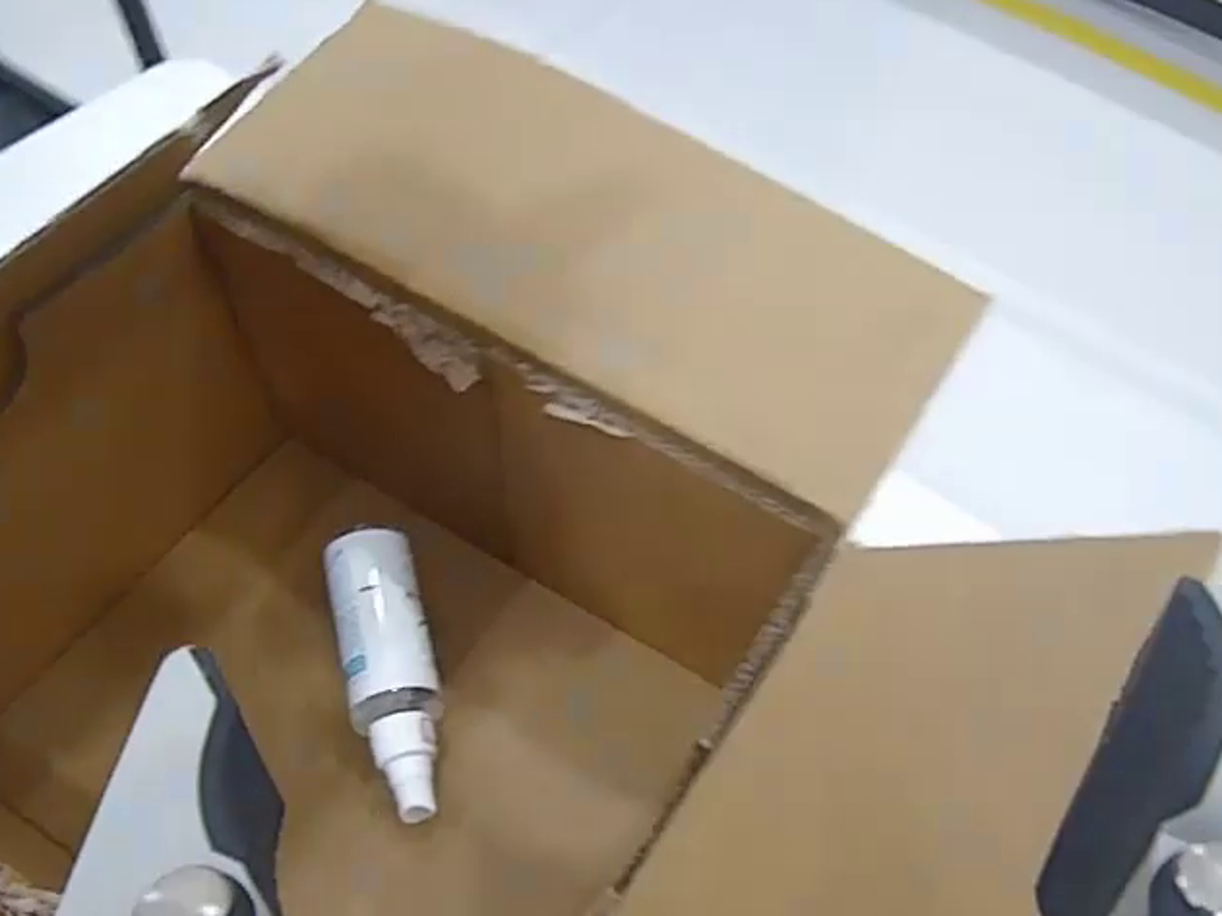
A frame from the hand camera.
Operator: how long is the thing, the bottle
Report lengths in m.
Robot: 0.131 meters.
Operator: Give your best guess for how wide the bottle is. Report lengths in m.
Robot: roughly 0.039 meters
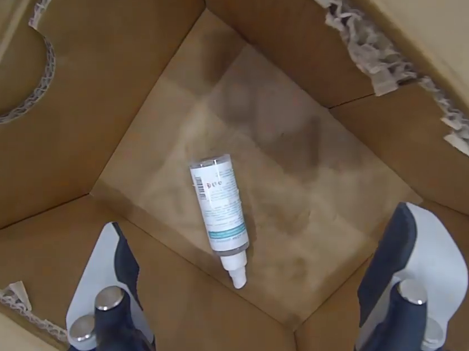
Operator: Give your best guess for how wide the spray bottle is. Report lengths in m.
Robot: roughly 0.039 meters
